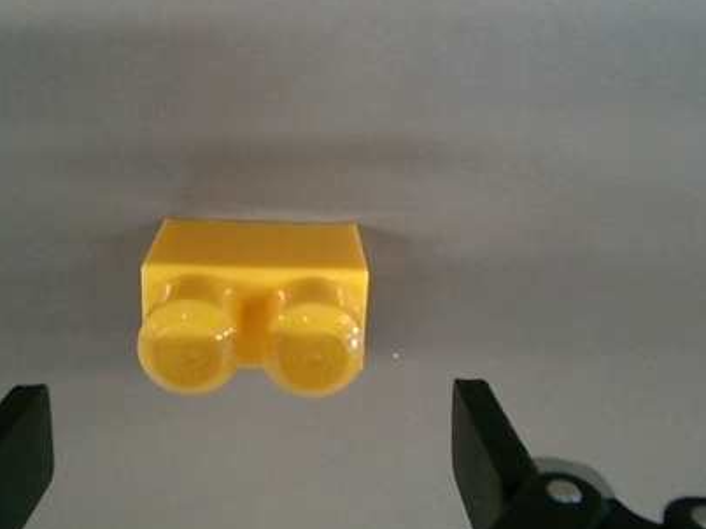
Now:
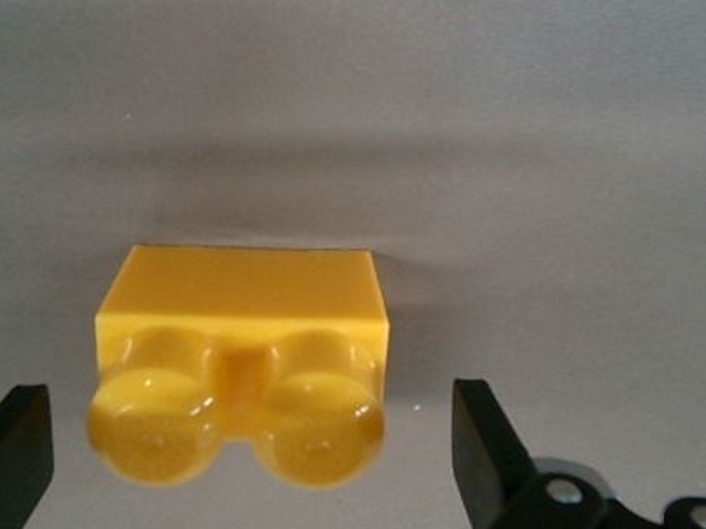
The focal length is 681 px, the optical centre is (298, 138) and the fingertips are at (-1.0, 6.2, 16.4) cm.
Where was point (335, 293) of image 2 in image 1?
[326, 252]
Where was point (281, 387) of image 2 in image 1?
[285, 316]
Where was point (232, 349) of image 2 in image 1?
[246, 292]
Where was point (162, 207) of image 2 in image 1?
[188, 188]
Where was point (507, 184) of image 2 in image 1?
[467, 170]
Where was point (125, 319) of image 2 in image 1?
[164, 269]
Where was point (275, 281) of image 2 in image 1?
[279, 243]
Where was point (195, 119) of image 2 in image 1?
[215, 117]
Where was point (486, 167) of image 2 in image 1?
[449, 156]
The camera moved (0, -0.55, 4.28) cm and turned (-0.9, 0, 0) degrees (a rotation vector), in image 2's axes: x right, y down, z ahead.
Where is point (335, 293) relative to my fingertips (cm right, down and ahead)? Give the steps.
Same point in image 1: (326, 252)
Lens distortion: small
Corrected for the turn = (326, 252) rotated by (0.9, 0, 0) degrees = (326, 241)
Shift in y = 241 - 293 = -52 px
Pixels from centre = 241 - 138 = 103 px
Depth = (focal length · move down - pixels from centre · move ahead) / shift = (681 · (-0.55) - 103 · 4.28) / (-52) = (-374.55 - 440.84) / (-52) = -815.39 / (-52) = 15.7 cm
Right of the camera = (x - centre x) · depth / focal length = (335 - 298) · 15.7 / 681 = 0.9 cm
Down from the camera = (y - centre y) · depth / focal length = (293 - 138) · 15.7 / 681 = 3.6 cm
From the fingertips = (right, down, depth) - fingertips = (0.9, 3.6, 15.7) - (-1.0, 6.2, 16.4) = (1.9, -2.6, -0.7) cm
Between the fingers? no
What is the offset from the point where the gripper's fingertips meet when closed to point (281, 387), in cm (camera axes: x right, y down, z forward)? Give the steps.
Same point in image 1: (285, 316)
Lens distortion: small
Corrected for the turn = (285, 316) rotated by (0.9, 0, 0) degrees = (285, 305)
Shift in y = 305 - 387 = -82 px
Pixels from centre = 305 - 138 = 167 px
Depth = (focal length · move down - pixels from centre · move ahead) / shift = (681 · (-0.55) - 167 · 4.28) / (-82) = (-374.55 - 714.76) / (-82) = -1089.31 / (-82) = 13.3 cm
Right of the camera = (x - centre x) · depth / focal length = (281 - 298) · 13.3 / 681 = -0.3 cm
Down from the camera = (y - centre y) · depth / focal length = (387 - 138) · 13.3 / 681 = 4.9 cm
From the fingertips = (right, down, depth) - fingertips = (-0.3, 4.9, 13.3) - (-1.0, 6.2, 16.4) = (0.7, -1.3, -3.1) cm
Between the fingers? maybe
